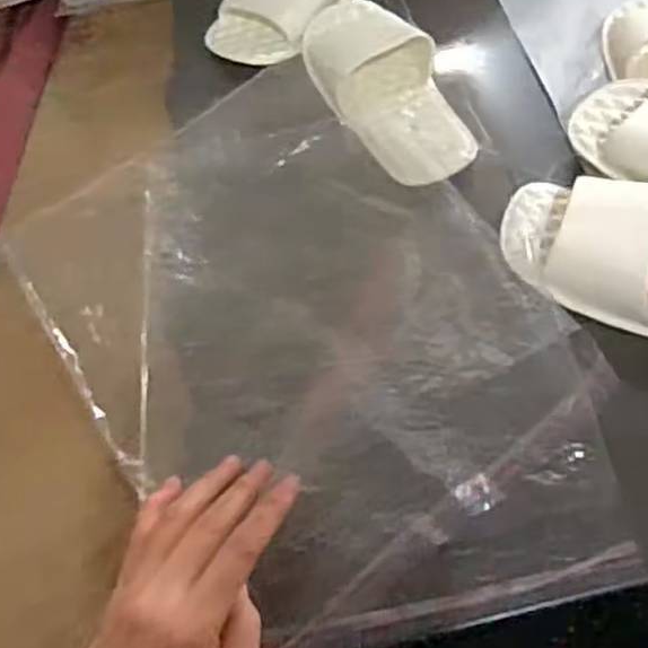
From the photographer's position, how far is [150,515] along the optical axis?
0.500m

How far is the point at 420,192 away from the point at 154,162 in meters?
0.230

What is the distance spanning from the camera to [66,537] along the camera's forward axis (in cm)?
51.0

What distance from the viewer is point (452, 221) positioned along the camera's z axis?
1.776 ft

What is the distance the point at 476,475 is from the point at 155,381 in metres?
0.221

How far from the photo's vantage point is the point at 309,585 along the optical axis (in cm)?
47.7

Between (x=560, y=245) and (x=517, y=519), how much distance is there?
184 mm

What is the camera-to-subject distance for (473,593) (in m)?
0.469

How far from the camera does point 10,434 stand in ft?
1.788

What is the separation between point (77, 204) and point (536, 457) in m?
0.393

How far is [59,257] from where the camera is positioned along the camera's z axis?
0.609m

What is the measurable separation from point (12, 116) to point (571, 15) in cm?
51.3

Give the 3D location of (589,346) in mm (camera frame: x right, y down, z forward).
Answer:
(173, 14, 491)

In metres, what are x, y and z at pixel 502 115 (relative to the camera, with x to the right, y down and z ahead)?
(0.170, -0.197, 0.701)

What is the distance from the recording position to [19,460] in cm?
53.4

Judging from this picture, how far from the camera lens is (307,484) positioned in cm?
49.6

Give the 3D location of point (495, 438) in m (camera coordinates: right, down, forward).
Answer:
(0.109, 0.069, 0.491)

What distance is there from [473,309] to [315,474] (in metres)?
0.138
